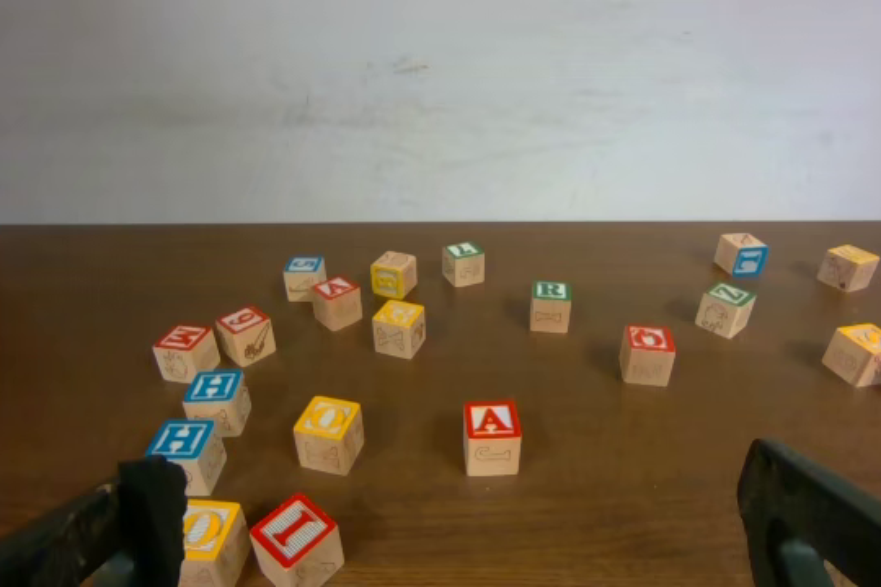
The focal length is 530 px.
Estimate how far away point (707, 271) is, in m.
0.521
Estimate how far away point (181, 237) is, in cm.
60.3
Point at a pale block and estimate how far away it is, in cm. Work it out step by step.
Location: (863, 357)
Endpoints: (848, 382), (880, 329)
Apparent size = sqrt((880 - 848)**2 + (382 - 329)**2) = 62 px
True size ~ 4.4 cm
Depth = focal length * true size / apparent size = 530 * 4.4 / 62 = 37.6 cm
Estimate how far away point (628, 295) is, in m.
0.482
